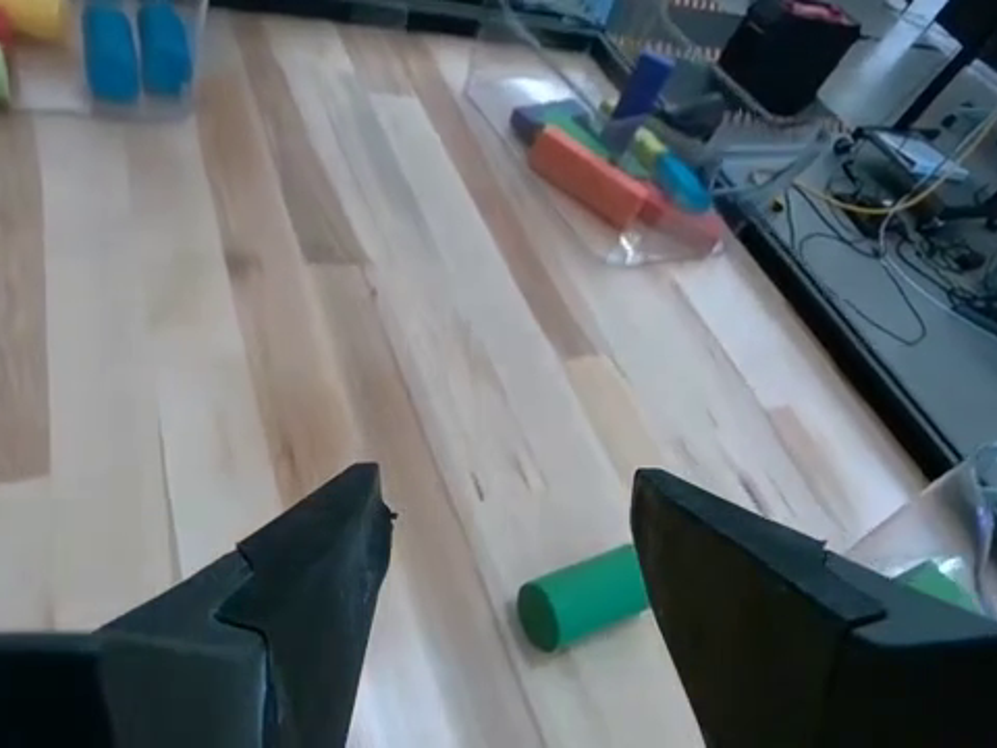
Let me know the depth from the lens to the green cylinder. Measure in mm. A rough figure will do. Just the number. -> 278
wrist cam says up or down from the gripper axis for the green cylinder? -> down
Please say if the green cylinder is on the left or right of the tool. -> right
